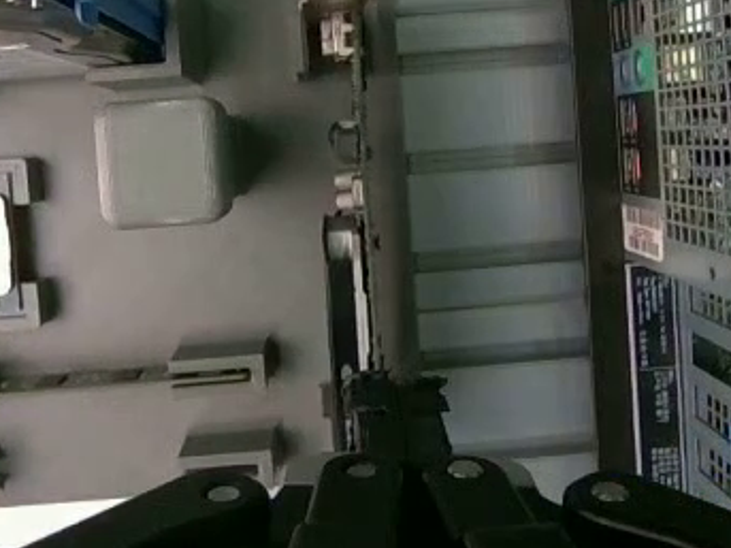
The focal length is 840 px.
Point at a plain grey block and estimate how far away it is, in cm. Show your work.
Position in the image: (165, 150)
Edges: (98, 168), (229, 158)
Size in the image = √((229 - 98)² + (168 - 158)²) = 131 px
True size ≈ 3.0 cm
Depth = focal length · true size / size in the image = 840 · 3.0 / 131 = 19.2 cm
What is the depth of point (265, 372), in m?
0.308
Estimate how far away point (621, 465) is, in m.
0.323
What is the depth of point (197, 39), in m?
0.315
